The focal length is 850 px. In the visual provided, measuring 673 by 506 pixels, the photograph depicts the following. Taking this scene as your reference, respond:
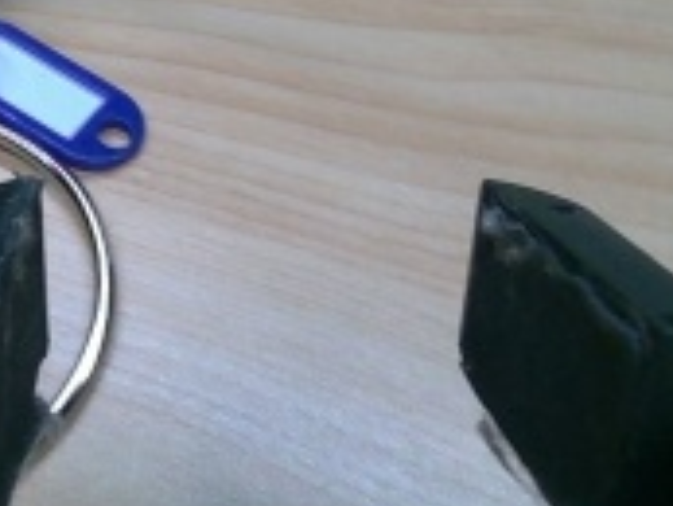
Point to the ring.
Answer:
(95, 274)

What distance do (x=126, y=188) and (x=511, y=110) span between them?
0.285 feet

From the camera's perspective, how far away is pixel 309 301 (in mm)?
155

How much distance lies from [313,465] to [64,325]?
4.8cm

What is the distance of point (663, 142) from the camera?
19.7 centimetres

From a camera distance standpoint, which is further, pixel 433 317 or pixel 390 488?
pixel 433 317

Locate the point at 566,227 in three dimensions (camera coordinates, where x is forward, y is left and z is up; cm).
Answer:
(9.1, -2.3, 0.3)

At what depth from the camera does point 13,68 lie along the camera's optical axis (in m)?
0.165

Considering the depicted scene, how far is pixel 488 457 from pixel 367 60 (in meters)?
0.093

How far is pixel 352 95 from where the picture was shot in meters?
0.187

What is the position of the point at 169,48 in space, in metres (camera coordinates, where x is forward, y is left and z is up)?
(0.185, 0.038, 0.046)

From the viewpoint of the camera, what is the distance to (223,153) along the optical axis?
0.561 feet

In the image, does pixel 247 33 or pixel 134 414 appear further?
pixel 247 33

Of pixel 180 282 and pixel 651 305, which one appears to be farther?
pixel 180 282

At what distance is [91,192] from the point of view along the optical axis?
0.159m

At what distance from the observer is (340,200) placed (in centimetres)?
17.0

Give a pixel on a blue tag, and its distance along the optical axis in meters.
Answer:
[36,87], 0.164 meters

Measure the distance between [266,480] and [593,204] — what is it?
0.091m

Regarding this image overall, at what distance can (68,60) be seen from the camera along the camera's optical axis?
6.68 inches
